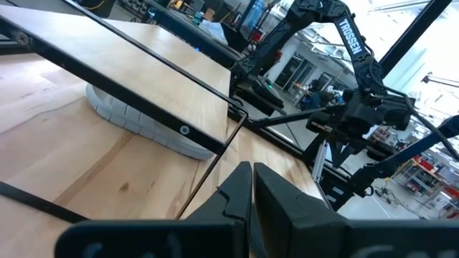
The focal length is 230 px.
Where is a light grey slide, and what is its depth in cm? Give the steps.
Location: (113, 110)
Edges: (86, 95), (202, 159)
Size in the image = sqrt((202 - 86)**2 + (159 - 95)**2) = 132 px
True size ~ 19.0 cm
Distance from the camera = focal length * true size / size in the image = 230 * 19.0 / 132 = 33.1 cm
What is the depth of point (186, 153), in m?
0.355
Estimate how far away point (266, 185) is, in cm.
8.0
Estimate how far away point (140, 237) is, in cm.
3.5
